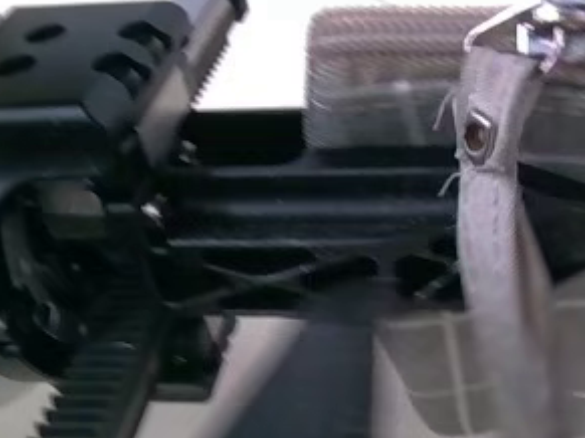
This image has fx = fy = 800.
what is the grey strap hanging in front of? the black gripper parts and the checked fabric
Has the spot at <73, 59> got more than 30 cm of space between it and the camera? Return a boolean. false
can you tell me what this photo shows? a blurry close-up of black gripper parts with toothed racks, next to a greyish checked fabric item with a zip and a grey strap hanging from a metal pull.
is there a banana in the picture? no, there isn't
